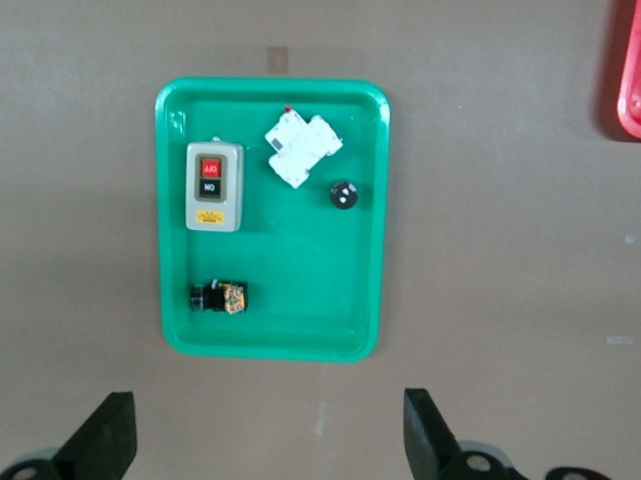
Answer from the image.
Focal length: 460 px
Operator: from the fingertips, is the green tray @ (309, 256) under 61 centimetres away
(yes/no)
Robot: Yes
